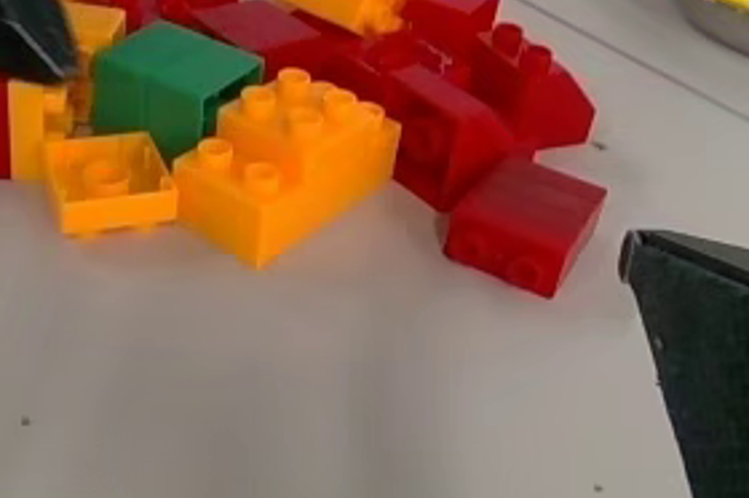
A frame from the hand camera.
Q1. How wide does the hand have to open to take the block @ column 522, row 223, in centimeters?
A1. about 3.2 cm

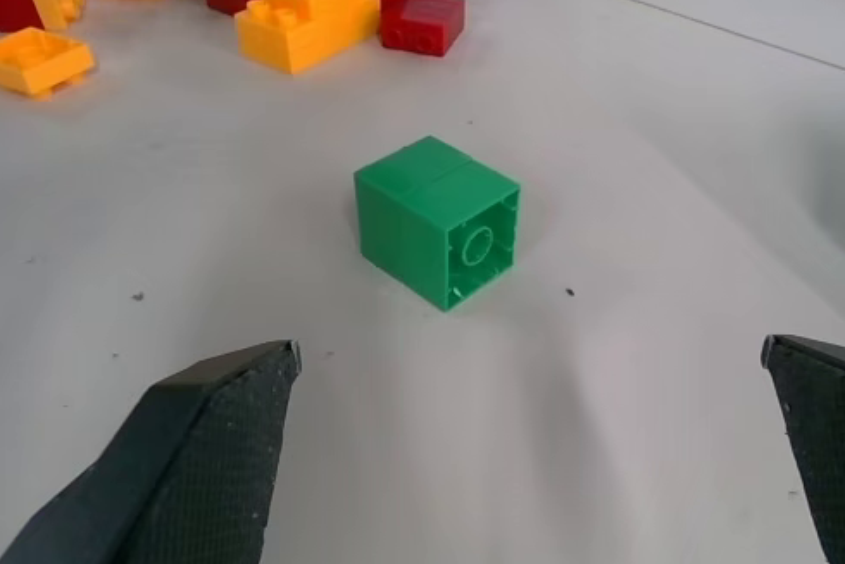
Q2. How wide does the hand have to open to take the green block @ column 435, row 211, in centimeters?
A2. about 5.3 cm

